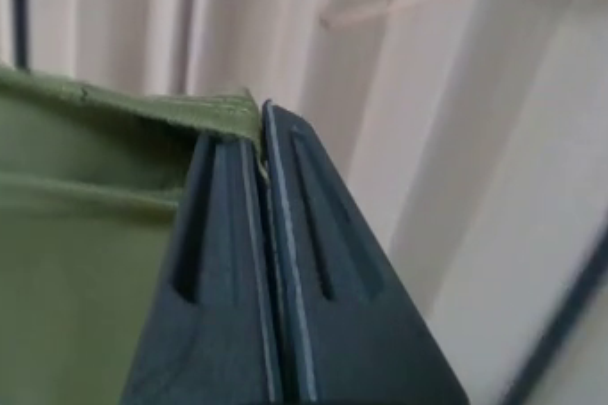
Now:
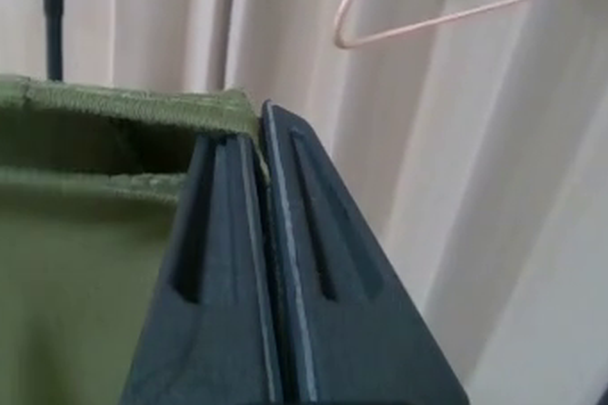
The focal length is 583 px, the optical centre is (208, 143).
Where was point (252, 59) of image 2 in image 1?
[215, 34]
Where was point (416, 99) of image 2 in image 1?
[371, 71]
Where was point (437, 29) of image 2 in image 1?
[392, 6]
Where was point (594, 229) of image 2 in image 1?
[530, 189]
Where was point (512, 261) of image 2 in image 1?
[457, 221]
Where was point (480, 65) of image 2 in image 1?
[432, 40]
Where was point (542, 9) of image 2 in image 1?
out of view
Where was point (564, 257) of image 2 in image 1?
[503, 216]
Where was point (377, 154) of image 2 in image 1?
[334, 124]
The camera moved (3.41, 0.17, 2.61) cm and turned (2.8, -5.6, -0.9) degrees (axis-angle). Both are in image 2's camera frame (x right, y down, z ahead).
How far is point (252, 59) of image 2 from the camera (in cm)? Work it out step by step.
Match in image 1: (215, 34)
Lens distortion: small
Without the rotation = (215, 34) rotated by (-2.8, 5.6, 0.9) degrees = (273, 63)
Shift in x = 273 - 252 = 21 px
Pixels from centre = 273 - 208 = 65 px
Depth = (focal length * move right - pixels from centre * move ahead) / shift = (583 * 3.41 - 65 * 2.61) / 21 = (1988.03 - 169.65) / 21 = 1818.38 / 21 = 86.6 cm
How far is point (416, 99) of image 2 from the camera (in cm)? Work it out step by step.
Match in image 1: (371, 71)
Lens distortion: small
Without the rotation = (371, 71) rotated by (-2.8, 5.6, 0.9) degrees = (434, 101)
Shift in x = 434 - 416 = 18 px
Pixels from centre = 434 - 208 = 226 px
Depth = (focal length * move right - pixels from centre * move ahead) / shift = (583 * 3.41 - 226 * 2.61) / 18 = (1988.03 - 589.86) / 18 = 1398.17 / 18 = 77.7 cm
